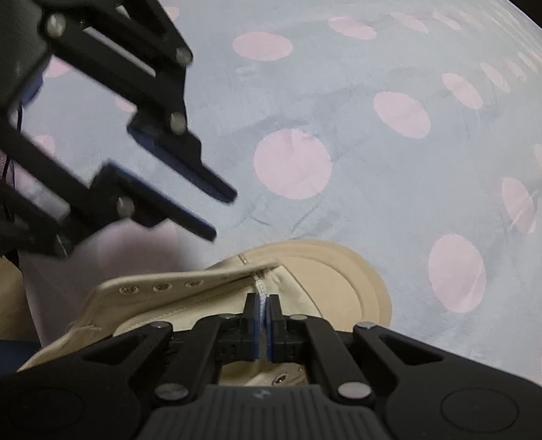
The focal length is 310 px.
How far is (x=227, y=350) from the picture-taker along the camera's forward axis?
9.7 cm

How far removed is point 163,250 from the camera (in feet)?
0.863

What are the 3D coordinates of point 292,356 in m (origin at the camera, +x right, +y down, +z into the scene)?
(0.007, 0.047, 0.099)

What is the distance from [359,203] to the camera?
0.978 ft

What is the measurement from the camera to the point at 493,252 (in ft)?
0.947

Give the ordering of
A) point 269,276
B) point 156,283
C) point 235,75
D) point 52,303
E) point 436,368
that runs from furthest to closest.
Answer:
point 235,75 → point 52,303 → point 269,276 → point 156,283 → point 436,368

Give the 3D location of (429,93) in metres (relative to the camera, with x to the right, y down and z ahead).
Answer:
(0.236, -0.190, 0.392)

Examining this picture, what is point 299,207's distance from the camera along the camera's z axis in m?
0.292

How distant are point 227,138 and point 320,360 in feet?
0.933

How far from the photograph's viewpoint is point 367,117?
351 millimetres

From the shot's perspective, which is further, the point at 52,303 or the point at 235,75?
the point at 235,75

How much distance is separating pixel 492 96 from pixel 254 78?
0.430 m

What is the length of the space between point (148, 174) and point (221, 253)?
0.372ft

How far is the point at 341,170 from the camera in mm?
313

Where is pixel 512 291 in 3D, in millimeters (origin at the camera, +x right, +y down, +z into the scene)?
(279, 79, 270)

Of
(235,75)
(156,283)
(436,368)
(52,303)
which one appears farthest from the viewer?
(235,75)

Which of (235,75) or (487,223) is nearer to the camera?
(487,223)

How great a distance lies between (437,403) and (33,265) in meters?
0.337

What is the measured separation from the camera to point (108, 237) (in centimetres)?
26.4

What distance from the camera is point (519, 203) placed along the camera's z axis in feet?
1.065

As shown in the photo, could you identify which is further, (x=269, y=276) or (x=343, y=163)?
(x=343, y=163)

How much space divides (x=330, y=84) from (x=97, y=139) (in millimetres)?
296

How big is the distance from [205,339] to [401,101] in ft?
1.309
